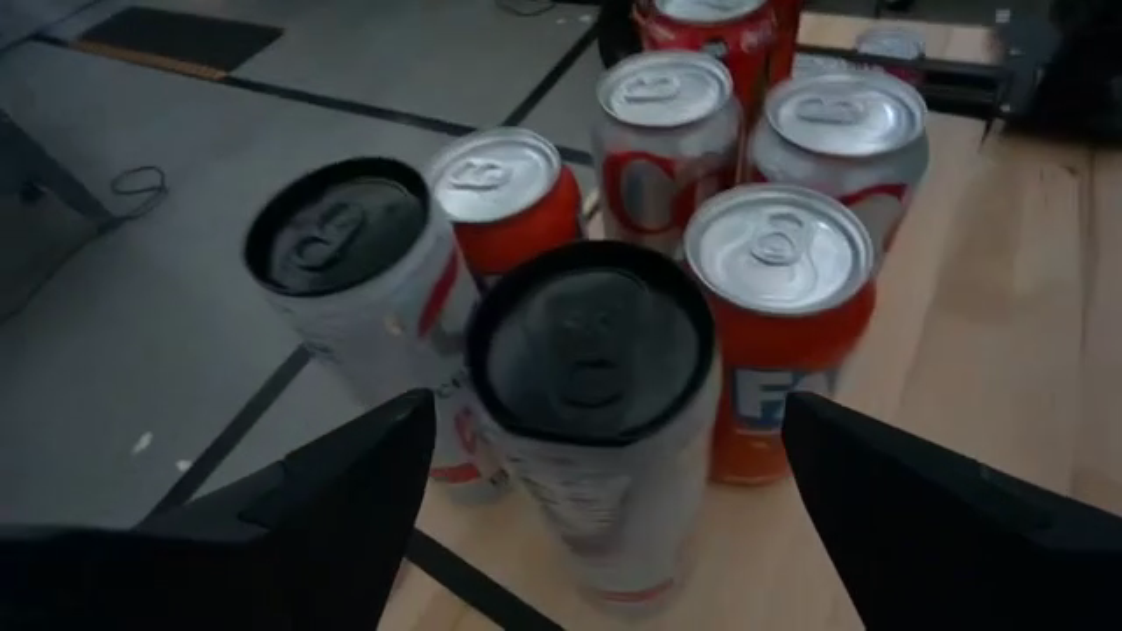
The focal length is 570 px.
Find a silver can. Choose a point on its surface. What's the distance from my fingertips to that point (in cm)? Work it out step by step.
Where the fingertips would meet: pixel (617, 420), depth: about 11.0 cm
Silver can: pixel (668, 128), depth: about 21.5 cm
Ahead = object depth - fingertip depth = 21.5 - 11.0 = 10.5 cm
Right of the fingertips: about 2.9 cm
Down from the fingertips: about -9.2 cm
Distance = sqrt(ahead^2 + right^2 + down^2) = sqrt(10.5^2 + 2.9^2 + (-9.2)^2) = 14.3 cm
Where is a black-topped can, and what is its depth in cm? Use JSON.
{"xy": [593, 360], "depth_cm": 12.8}
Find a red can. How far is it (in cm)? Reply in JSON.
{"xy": [726, 28], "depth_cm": 25.5}
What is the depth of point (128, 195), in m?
2.164
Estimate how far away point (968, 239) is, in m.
0.491
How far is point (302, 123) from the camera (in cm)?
229.5
